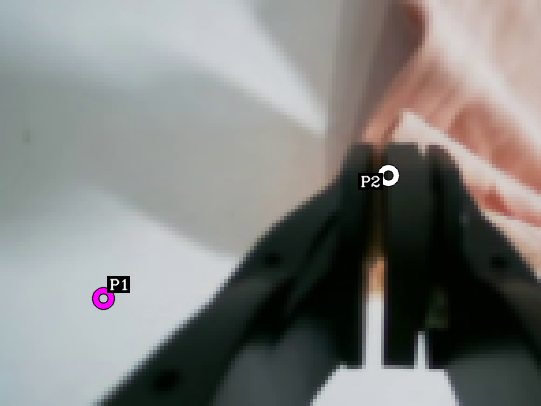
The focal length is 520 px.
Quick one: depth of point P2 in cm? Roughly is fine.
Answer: 10cm
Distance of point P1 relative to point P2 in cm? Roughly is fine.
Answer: 9cm
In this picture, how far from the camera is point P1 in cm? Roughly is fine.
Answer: 16cm
